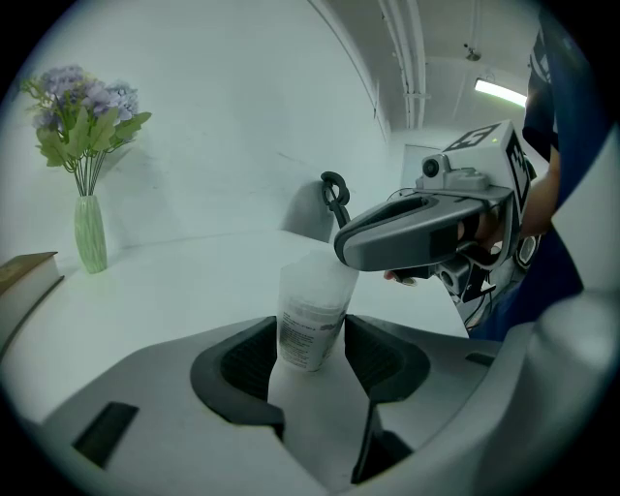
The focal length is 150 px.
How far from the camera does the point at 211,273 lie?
0.700 feet

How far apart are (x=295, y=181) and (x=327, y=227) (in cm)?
46.1

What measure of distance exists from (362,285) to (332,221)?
0.867m

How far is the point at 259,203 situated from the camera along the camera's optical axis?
1.711 ft

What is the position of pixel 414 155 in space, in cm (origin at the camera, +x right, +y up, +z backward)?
(199.5, 180.1, -225.8)

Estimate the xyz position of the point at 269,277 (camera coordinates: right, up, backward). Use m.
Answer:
(-0.072, -0.052, -0.238)

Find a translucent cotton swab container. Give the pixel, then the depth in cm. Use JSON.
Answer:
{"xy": [313, 320], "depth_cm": 7.8}

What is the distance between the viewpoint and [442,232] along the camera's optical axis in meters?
0.066

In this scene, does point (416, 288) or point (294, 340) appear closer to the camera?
point (294, 340)

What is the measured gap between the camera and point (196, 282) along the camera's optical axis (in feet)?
0.595

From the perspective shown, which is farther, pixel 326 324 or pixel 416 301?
pixel 416 301

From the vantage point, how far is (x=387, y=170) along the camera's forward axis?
2.534m

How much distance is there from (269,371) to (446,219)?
14.3 cm

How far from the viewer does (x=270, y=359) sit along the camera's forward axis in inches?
3.19

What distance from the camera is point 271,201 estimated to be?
1.870 ft

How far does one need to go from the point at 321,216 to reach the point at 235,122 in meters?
0.680

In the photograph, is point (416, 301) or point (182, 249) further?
point (182, 249)

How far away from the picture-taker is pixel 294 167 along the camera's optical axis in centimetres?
62.2
